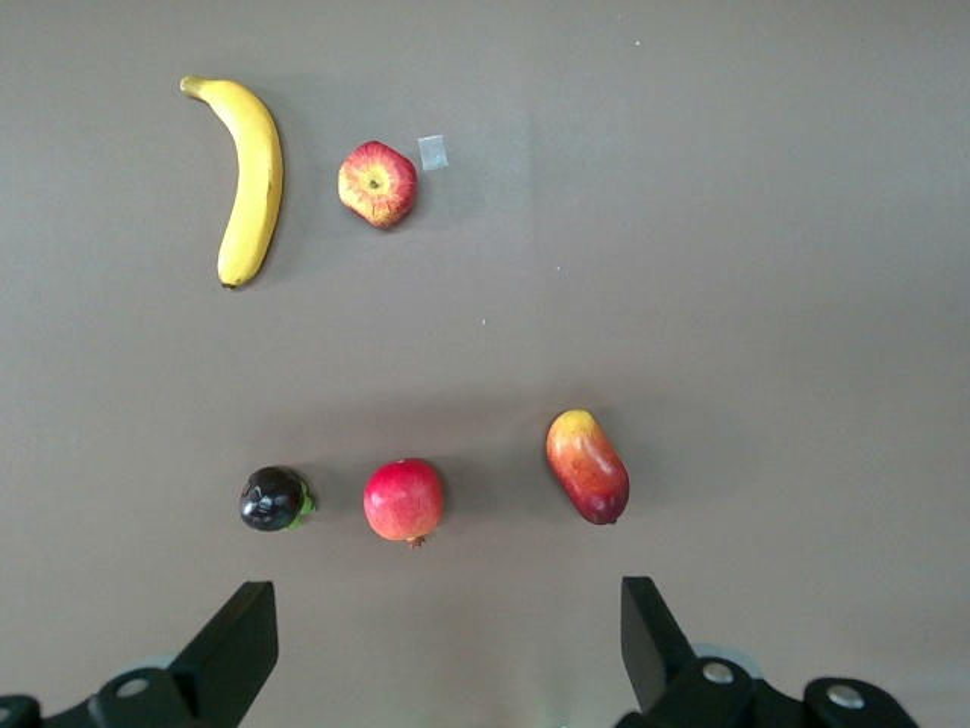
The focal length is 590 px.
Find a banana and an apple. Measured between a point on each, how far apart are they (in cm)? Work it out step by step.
Banana: at (244, 114), depth ≈ 51.7 cm
Apple: at (379, 178), depth ≈ 50.5 cm
Difference across the image ≈ 13.7 cm
Depth difference = 51.7 − 50.5 = 1.2 cm
Total distance = √(difference across the image² + depth difference²) = √(13.7² + 1.2²) = 13.8 cm
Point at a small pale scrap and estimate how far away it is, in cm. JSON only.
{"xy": [432, 144], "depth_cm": 55.3}
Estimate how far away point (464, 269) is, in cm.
57.5
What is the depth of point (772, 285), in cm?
58.6
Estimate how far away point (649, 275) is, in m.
0.58
